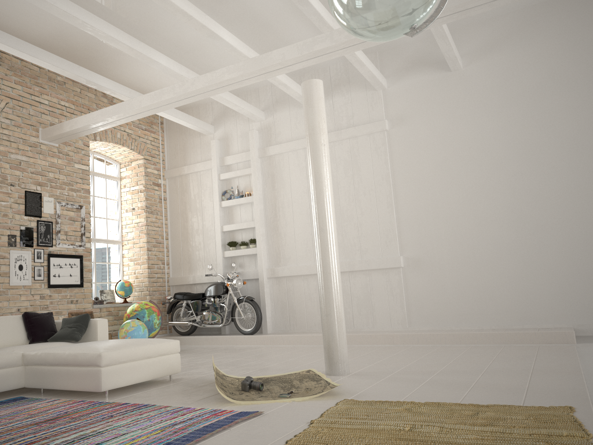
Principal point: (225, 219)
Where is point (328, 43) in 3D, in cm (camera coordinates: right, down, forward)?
(113, -194, 569)

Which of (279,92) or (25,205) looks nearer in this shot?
(25,205)

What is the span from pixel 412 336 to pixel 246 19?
514 cm

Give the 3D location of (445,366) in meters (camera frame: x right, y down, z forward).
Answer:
(2.27, 1.51, 5.32)

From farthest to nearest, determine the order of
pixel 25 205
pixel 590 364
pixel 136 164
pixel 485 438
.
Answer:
1. pixel 136 164
2. pixel 25 205
3. pixel 590 364
4. pixel 485 438

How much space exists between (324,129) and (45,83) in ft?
16.9

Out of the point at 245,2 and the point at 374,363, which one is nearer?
the point at 374,363

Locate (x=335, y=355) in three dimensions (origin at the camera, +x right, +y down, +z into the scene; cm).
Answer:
(109, 135, 514)

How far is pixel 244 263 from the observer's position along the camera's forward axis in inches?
381

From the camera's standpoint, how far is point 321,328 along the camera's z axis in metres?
8.74

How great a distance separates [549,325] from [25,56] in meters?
7.85

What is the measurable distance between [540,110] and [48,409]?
24.2 ft

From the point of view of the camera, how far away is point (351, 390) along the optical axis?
430cm

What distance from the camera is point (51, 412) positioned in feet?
13.4

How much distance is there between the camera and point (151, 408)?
4.05 meters

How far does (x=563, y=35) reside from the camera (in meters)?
7.27

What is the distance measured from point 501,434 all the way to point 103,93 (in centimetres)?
855

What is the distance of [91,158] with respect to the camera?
10.1 m

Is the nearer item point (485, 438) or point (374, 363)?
point (485, 438)

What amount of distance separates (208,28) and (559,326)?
6.04 metres

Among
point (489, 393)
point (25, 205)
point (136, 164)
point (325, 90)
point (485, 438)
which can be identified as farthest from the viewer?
point (136, 164)

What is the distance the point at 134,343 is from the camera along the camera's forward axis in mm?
5032

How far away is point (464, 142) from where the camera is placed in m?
7.83
